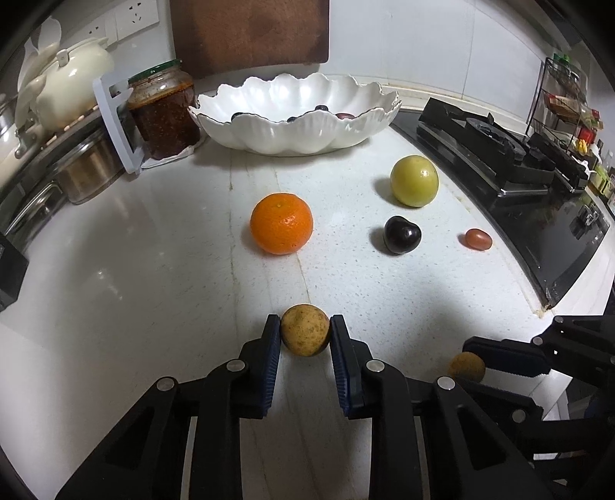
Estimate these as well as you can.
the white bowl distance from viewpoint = 7.9 inches
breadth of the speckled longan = 0.9 inches
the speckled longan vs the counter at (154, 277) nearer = the speckled longan
